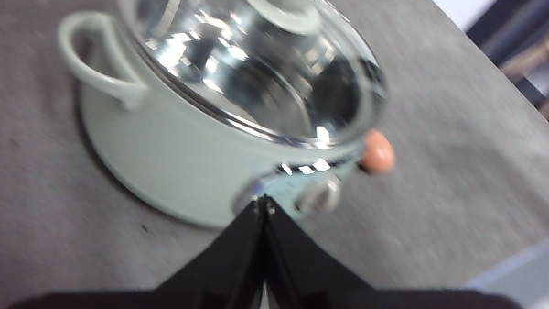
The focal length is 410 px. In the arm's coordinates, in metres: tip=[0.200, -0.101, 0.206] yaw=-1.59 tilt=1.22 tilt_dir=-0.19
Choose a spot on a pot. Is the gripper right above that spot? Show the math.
Pot: pixel (174, 146)
Where the gripper would land: below the picture
Error right in the picture ≈ -0.018 m
Error up in the picture ≈ 0.114 m
Picture right, in the arm's axes = (cos(yaw), sin(yaw)) = (cos(-1.59), sin(-1.59)) = (-0.019, -1.000)
Picture up, in the arm's axes = (-sin(yaw), cos(yaw)) = (1.000, -0.019)
Move = error right × picture right + error up × picture up = -0.018 × (-0.019, -1.000) + 0.114 × (1.000, -0.019) = (0.114, 0.016) m
Goal = tip + move = (0.200, -0.101) + (0.114, 0.016) = (0.314, -0.085) m
Distance to move = √(0.114² + 0.016²) = 0.115 m
Lined up (within 0.02 m)? 0.115 ≥ 0.02, so no
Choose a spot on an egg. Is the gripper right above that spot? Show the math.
Egg: pixel (379, 151)
Where the gripper would land: below the picture
Error right in the picture ≈ 0.231 m
Error up in the picture ≈ 0.267 m
Picture right, in the arm's axes = (cos(yaw), sin(yaw)) = (cos(-1.59), sin(-1.59)) = (-0.019, -1.000)
Picture up, in the arm's axes = (-sin(yaw), cos(yaw)) = (1.000, -0.019)
Move = error right × picture right + error up × picture up = 0.231 × (-0.019, -1.000) + 0.267 × (1.000, -0.019) = (0.263, -0.236) m
Goal = tip + move = (0.200, -0.101) + (0.263, -0.236) = (0.463, -0.337) m
Distance to move = √(0.263² + (-0.236)²) = 0.353 m
Lined up (within 0.02 m)? 0.353 ≥ 0.02, so no
